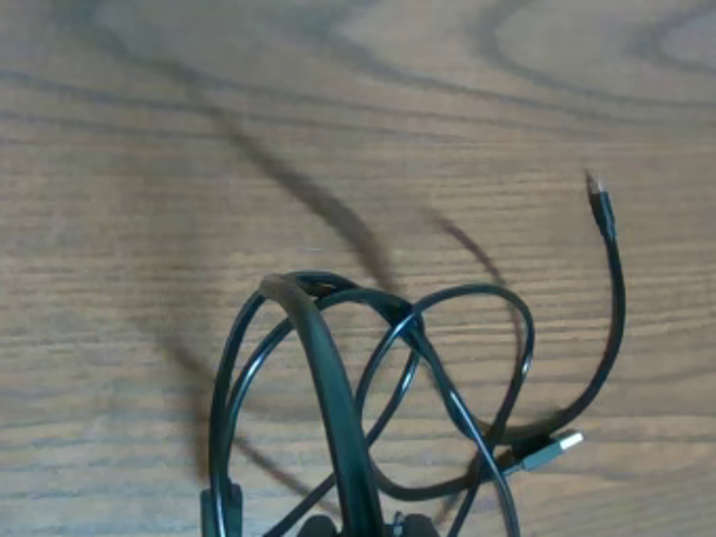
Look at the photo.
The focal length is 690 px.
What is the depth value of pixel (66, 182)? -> It's about 304 millimetres away.
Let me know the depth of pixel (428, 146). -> 355 millimetres or so.
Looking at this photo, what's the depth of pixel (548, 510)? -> Somewhere near 342 millimetres.
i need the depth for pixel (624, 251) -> That's 379 millimetres.
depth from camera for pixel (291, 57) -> About 342 millimetres from the camera.
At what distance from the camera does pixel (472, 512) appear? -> The camera is 331 millimetres from pixel (472, 512).
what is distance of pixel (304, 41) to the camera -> Its depth is about 345 millimetres.
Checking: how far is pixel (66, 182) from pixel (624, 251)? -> Straight line: 287 millimetres.
